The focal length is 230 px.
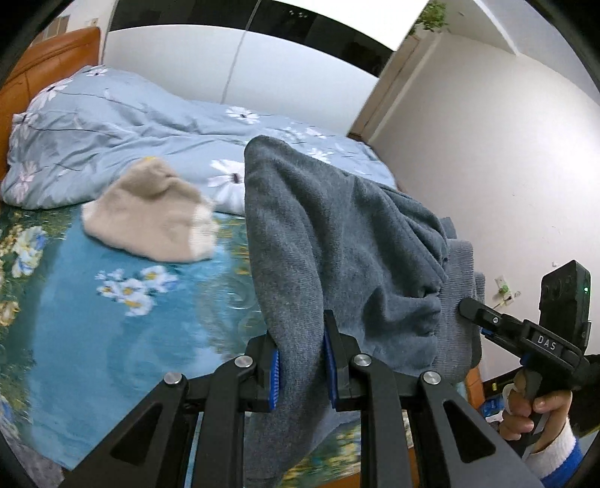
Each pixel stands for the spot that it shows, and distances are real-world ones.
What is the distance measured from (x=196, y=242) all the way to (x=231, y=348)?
30.3 cm

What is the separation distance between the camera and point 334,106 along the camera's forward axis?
1.569 meters

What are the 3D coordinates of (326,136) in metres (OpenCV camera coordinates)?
(0.190, -0.832, 1.433)

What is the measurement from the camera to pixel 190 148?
76.2cm

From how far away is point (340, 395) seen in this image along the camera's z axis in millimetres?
64

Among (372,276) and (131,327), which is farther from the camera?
(131,327)

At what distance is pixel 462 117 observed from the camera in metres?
1.535

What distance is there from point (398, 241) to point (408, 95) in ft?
10.284

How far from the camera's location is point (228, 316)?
0.551m

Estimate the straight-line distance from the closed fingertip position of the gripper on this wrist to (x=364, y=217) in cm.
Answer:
7.6

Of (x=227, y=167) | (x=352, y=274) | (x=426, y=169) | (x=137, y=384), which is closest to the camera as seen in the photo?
(x=352, y=274)

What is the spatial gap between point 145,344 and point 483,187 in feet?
7.852

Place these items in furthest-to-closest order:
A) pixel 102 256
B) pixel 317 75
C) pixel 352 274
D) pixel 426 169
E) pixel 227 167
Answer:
pixel 426 169, pixel 317 75, pixel 227 167, pixel 102 256, pixel 352 274

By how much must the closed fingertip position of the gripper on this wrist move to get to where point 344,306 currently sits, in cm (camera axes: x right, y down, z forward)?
(2.7, -0.6, 0.1)

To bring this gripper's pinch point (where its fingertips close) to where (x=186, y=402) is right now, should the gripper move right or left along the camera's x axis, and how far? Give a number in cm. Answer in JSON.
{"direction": "left", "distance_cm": 3.7}

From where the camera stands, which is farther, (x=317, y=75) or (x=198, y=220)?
(x=317, y=75)

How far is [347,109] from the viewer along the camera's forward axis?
1590 millimetres

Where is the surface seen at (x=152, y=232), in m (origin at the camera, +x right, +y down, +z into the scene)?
(-0.415, -0.071, 0.557)

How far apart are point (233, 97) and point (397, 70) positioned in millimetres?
2302

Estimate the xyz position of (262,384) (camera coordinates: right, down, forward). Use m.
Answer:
(-0.012, 0.043, 0.069)

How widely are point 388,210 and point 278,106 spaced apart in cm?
182.4

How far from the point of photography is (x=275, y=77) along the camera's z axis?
4.399 ft

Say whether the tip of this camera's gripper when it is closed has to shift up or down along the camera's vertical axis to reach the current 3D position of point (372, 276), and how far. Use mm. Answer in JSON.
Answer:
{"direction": "up", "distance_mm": 23}

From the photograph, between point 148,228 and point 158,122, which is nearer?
point 148,228

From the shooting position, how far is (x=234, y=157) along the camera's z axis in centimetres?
78.9

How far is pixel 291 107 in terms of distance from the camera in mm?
1556

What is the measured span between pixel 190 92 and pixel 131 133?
109.8 cm
